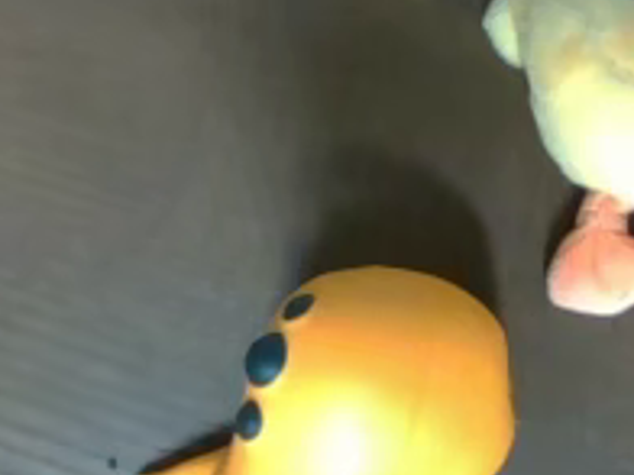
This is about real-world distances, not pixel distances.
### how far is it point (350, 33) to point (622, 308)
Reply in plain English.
Going straight from point (350, 33) to point (622, 308) covers 4.5 inches.

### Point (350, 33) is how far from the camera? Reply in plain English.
The depth of point (350, 33) is 12.4 inches.

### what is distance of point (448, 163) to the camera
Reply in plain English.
Point (448, 163) appears at a camera distance of 12.2 inches.

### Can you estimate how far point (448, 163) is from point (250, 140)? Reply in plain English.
The distance from point (250, 140) to point (448, 163) is 2.3 inches.

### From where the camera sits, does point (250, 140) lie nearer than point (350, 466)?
No

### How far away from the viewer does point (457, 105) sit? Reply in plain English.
Point (457, 105) lies at roughly 12.3 inches from the camera.

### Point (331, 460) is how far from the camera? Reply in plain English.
In this image, the depth of point (331, 460) is roughly 9.5 inches.

